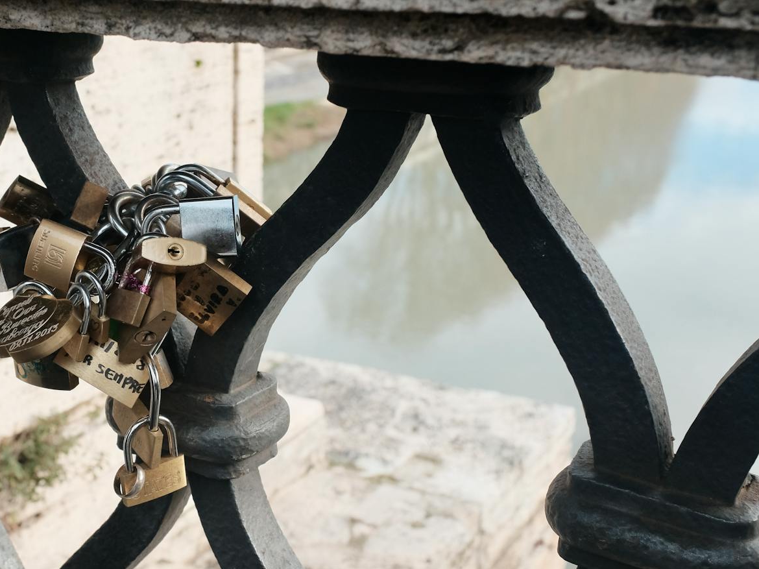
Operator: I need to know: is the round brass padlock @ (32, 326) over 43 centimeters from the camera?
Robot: Yep
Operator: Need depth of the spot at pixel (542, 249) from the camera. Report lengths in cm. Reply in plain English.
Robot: Roughly 81.8 centimeters.
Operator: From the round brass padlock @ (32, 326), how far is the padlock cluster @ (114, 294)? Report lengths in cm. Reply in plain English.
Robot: 5.7 centimeters or so.
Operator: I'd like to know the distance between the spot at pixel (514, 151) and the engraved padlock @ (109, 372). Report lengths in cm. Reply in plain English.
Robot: About 26.9 centimeters apart.
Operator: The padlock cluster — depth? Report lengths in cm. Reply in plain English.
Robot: Approximately 91.1 centimeters.
